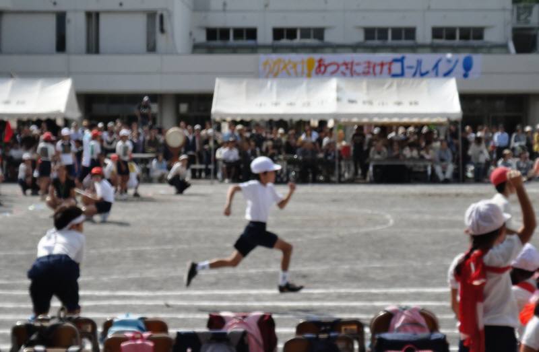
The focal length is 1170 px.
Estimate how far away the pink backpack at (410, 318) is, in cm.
784.0
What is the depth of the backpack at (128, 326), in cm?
787.5
